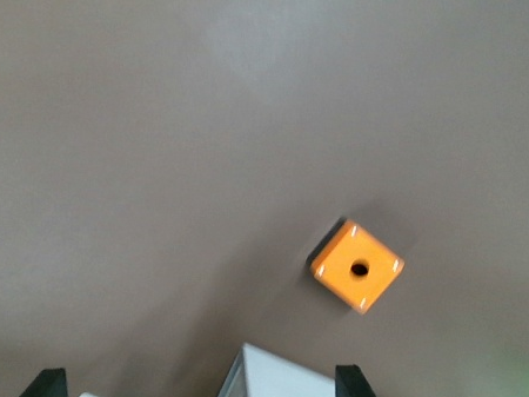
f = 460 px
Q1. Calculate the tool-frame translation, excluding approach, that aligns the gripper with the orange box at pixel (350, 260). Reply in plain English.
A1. It's 150 millimeters right and 40 millimeters down in the gripper's frame.

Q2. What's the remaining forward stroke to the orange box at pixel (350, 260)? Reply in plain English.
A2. 351 millimeters forward.

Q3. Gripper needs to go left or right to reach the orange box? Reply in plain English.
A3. It's right for the orange box.

